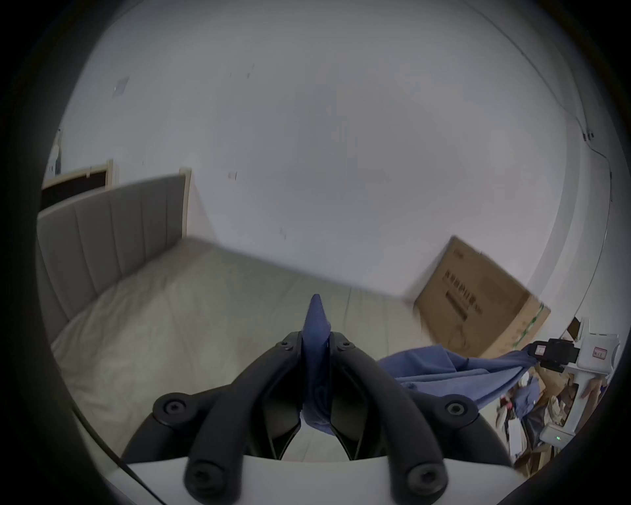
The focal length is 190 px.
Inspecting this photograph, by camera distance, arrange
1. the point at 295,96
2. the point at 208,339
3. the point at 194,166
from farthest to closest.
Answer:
the point at 194,166
the point at 295,96
the point at 208,339

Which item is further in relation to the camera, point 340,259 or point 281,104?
point 340,259

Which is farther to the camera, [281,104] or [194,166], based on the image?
[194,166]

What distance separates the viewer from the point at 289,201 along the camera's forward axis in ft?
2.880

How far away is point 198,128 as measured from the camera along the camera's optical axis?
707 mm

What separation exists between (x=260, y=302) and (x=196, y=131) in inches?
36.76

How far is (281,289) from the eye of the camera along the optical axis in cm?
81.0

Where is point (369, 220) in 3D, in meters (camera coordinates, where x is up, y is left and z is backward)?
(0.164, -0.272, -0.903)

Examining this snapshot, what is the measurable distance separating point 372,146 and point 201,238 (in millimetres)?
1042

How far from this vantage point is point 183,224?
0.891 metres

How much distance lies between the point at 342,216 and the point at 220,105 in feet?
2.843

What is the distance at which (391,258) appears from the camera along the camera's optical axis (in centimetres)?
98.8

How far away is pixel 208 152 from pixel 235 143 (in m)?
0.161

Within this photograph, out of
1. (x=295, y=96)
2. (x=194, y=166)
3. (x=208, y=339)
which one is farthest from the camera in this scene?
(x=194, y=166)

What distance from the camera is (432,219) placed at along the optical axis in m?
0.881

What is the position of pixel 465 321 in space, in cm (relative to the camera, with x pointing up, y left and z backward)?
(-31.9, -70.0, -65.2)

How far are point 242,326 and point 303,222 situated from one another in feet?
1.858

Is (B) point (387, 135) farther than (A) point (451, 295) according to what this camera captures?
No

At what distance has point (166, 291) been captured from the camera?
0.541 m

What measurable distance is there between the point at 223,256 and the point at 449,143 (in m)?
1.318

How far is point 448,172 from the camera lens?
761 millimetres

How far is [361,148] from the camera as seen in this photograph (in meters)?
0.759

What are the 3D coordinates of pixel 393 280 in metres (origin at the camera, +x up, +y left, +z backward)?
(-0.167, -0.468, -1.049)
